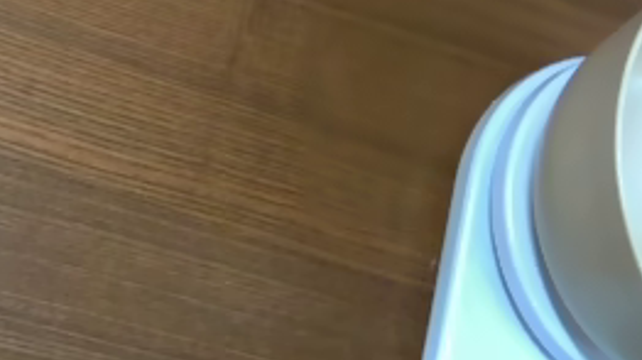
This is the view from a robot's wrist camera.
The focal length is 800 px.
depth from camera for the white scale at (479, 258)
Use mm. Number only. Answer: 325
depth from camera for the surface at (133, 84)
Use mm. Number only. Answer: 308
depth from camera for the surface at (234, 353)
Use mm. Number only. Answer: 302
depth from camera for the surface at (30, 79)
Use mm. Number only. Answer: 292
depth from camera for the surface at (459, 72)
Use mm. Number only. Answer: 370
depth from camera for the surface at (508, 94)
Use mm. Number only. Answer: 351
